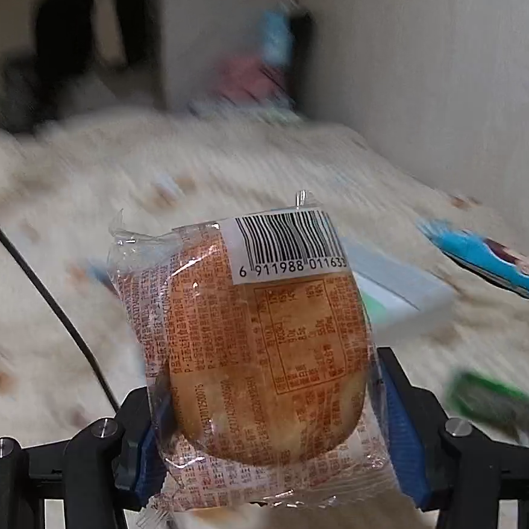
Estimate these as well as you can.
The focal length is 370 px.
Along its longest axis, the barcode at [291, 235] measures 1.0 inches.
The barcode at [291, 235] appears at a camera distance of 3.9 inches.
